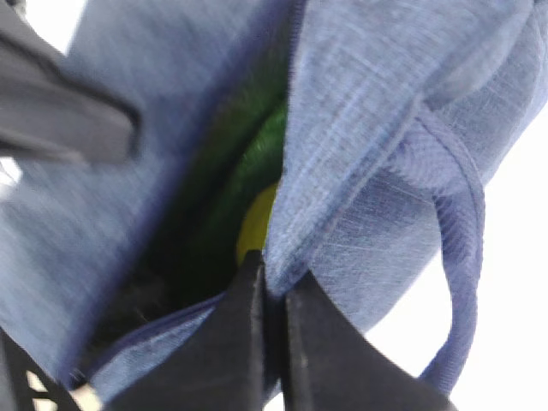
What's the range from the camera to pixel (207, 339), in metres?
I'd estimate 0.075 metres.

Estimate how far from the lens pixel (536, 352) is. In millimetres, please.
Roughly 243 millimetres.

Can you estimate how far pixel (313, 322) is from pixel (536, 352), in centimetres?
22.6 centimetres or so.

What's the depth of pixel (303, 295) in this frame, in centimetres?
It's 9.1 centimetres away.

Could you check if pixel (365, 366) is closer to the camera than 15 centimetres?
Yes

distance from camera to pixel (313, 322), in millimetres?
Maybe 81 millimetres.

